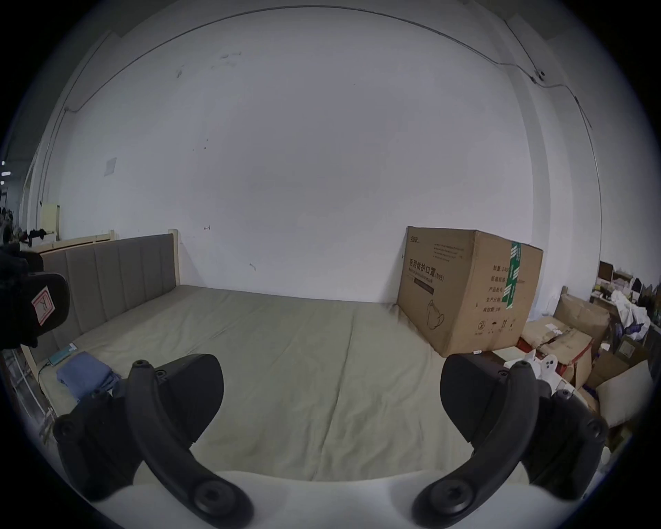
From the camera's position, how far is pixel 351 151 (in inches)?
39.82

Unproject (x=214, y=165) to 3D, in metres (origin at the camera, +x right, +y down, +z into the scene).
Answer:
(-0.726, -0.620, 0.987)

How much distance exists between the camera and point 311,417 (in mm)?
366

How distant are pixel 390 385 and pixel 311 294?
0.76m

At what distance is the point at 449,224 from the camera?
1.11 meters

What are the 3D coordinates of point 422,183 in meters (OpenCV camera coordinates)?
(0.571, -0.502, 1.057)

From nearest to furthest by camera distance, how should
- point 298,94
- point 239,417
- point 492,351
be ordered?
point 239,417 → point 492,351 → point 298,94

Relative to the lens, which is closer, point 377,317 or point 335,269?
point 377,317

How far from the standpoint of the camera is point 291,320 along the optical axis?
0.85 metres

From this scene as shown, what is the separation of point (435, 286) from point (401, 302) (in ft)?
1.21

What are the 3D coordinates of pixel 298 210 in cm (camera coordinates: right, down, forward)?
(-18.1, -30.6, 107.7)

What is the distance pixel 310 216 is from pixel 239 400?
3.093ft

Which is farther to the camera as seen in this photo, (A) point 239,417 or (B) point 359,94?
(B) point 359,94

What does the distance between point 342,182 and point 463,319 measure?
913mm

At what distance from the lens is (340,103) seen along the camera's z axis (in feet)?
3.08

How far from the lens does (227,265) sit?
1.12 metres

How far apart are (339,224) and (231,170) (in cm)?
74.5

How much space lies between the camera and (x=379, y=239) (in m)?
1.13

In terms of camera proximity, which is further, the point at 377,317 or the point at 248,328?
the point at 377,317

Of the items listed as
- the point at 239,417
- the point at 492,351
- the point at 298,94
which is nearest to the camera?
the point at 239,417

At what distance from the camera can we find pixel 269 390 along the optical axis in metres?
0.43

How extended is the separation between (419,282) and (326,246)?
550 mm

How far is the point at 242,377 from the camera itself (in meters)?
0.46
